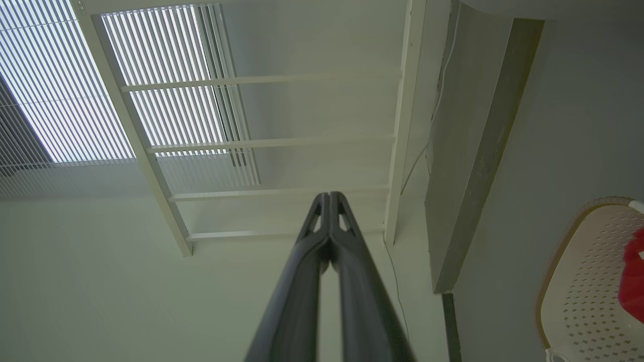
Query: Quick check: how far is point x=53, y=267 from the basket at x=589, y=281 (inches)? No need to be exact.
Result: About 69in.
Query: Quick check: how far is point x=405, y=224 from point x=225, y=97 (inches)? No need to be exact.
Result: About 33in.
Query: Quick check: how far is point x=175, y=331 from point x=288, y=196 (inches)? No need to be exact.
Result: About 27in.
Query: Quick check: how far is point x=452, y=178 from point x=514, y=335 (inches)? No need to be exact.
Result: About 18in.
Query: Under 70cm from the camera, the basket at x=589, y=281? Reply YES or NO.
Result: YES
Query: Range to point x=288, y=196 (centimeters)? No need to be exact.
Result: 107cm from the camera.
